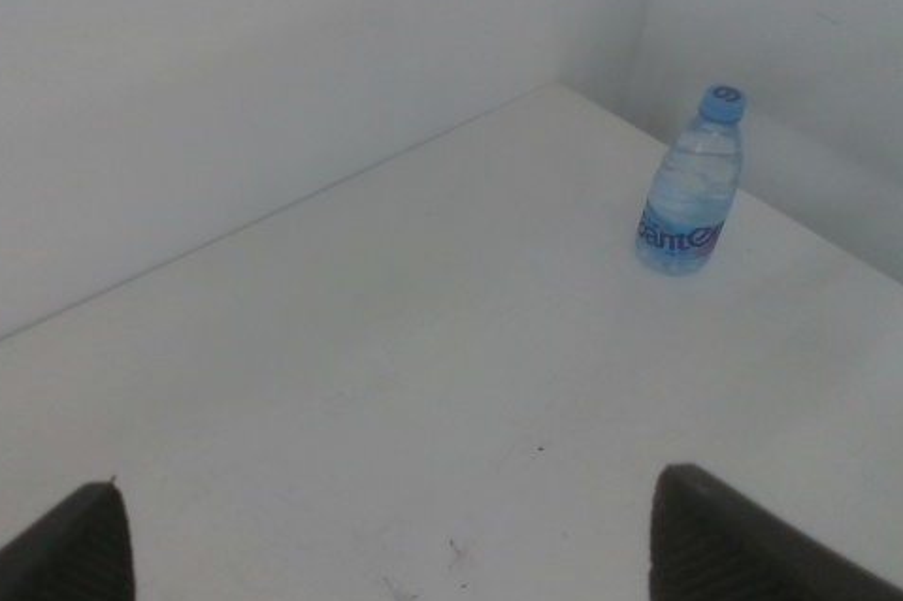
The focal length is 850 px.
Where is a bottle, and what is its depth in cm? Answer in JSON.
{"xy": [692, 193], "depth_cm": 66.9}
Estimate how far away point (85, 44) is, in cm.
58.9
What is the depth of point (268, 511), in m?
0.590
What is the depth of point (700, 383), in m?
0.656
